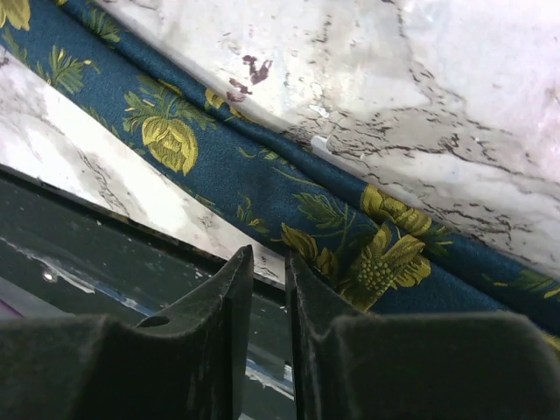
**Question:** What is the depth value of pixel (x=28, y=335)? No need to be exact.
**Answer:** around 3 cm

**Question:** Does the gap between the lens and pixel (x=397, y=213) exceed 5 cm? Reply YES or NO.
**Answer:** YES

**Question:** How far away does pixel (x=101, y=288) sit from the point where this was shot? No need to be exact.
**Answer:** around 24 cm

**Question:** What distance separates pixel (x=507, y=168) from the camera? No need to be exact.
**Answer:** around 10 cm

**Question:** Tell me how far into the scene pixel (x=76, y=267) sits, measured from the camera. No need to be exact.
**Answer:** around 25 cm

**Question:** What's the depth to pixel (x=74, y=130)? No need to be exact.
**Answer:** around 17 cm

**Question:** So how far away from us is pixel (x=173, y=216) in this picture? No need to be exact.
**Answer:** around 17 cm

